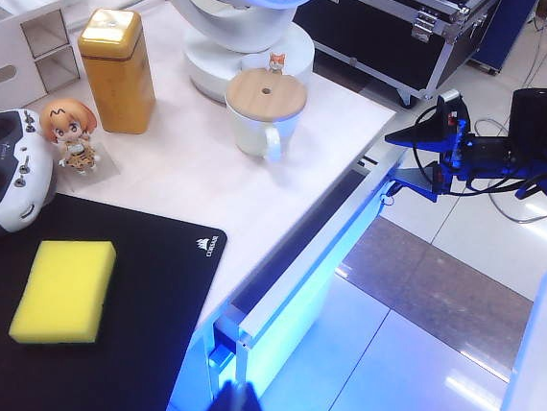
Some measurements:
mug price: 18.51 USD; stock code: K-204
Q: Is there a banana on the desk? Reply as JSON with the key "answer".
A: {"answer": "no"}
Q: For this image, determine the depth of the drawer at pixel <297, 290>. Report lengths in mm.
A: The drawer at pixel <297, 290> has a depth from the camera of 497 mm.
Q: Find the distance between the mat at pixel <110, 368> and the camera. Report lengths in mm.
A: The camera sees the mat at pixel <110, 368> at a depth of 402 mm.
Q: Looking at this photo, is pixel <410, 355> or the sponge at pixel <64, 290> farther from where the picture was taken?
A: Between pixel <410, 355> and the sponge at pixel <64, 290>, the one lying at greater depth is pixel <410, 355>.
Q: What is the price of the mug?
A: The mug's price is 18.51 USD.
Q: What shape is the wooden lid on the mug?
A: Round
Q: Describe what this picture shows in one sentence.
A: A white desk with an open drawer holds a yellow sponge on a black mat, a small orange-haired figurine, a lidded mug and a game controller, while a black robotic gripper reaches toward the drawer from the right.
